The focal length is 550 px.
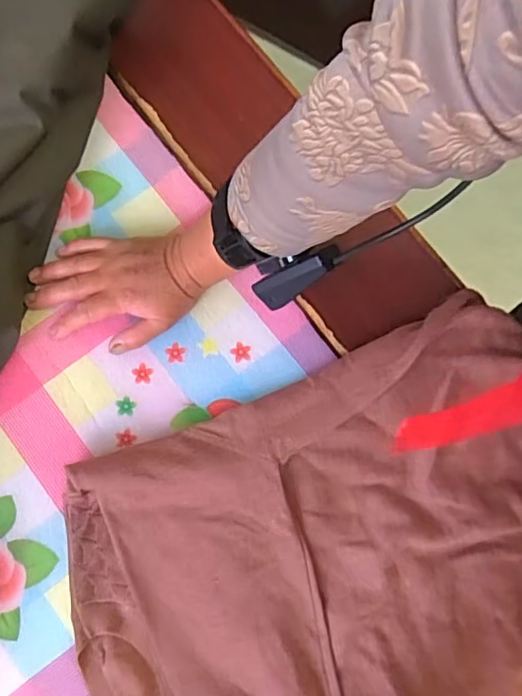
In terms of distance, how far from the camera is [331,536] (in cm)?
49.0

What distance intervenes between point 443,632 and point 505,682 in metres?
0.059

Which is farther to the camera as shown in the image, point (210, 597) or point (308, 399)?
point (308, 399)

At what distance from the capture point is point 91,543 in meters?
0.443

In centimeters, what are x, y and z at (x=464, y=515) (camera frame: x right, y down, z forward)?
(16.3, 14.4, 50.3)

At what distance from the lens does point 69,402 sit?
18.41 inches

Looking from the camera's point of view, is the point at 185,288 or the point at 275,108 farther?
the point at 275,108

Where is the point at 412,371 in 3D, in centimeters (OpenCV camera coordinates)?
(12.7, 2.3, 52.8)

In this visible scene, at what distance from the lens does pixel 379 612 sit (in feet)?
1.587

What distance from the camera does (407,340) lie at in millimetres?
528

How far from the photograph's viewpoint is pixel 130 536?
450 millimetres

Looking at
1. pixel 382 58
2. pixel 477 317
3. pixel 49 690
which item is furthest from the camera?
pixel 477 317

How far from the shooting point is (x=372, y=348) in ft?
1.712

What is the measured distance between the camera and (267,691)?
441 millimetres

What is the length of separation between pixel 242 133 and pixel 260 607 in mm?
443

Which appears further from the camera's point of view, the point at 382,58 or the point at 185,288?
the point at 185,288

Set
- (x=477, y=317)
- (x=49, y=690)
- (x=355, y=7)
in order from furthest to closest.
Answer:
(x=355, y=7), (x=477, y=317), (x=49, y=690)

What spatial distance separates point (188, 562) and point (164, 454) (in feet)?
0.304

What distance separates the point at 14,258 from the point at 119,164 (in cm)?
14.3

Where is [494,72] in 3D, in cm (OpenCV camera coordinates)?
(9.0, -11.1, 25.2)

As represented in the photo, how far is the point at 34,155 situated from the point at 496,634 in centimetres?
55.4

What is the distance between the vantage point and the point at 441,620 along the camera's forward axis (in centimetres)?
49.0

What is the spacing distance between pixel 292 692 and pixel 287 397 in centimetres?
23.8
